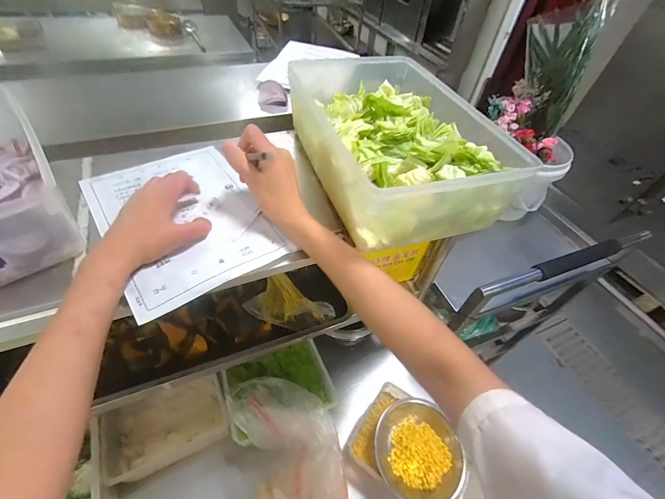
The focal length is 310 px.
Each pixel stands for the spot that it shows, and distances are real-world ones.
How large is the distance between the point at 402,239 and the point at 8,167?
51.6 centimetres

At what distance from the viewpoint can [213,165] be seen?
524mm

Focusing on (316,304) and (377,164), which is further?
(316,304)

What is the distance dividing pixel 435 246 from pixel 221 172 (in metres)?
0.45

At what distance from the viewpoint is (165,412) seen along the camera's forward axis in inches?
30.01

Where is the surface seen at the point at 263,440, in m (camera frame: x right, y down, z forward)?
(-0.149, 0.412, 0.678)

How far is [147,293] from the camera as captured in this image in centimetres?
36.2

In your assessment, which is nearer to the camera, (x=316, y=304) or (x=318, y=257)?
(x=318, y=257)

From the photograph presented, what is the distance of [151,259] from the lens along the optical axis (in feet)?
1.23

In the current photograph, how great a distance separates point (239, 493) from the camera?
711 mm

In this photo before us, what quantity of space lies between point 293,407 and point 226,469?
0.23 metres

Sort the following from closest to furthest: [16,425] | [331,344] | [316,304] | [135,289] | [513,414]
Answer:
[16,425] < [513,414] < [135,289] < [316,304] < [331,344]

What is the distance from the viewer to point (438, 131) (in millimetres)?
465

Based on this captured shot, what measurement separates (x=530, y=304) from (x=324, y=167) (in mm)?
1104

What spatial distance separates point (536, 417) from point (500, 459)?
4.9 cm

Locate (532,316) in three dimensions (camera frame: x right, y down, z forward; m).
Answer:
(0.784, 0.264, 1.230)

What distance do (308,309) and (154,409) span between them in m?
0.48

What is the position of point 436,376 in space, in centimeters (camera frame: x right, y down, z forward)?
(10.7, 13.0, 32.4)

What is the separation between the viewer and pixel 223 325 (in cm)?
62.6

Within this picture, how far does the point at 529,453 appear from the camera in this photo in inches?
9.45

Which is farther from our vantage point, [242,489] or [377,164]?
[242,489]

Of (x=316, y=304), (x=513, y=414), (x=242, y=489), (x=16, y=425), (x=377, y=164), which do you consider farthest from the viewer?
(x=242, y=489)

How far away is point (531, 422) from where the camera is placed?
0.26m
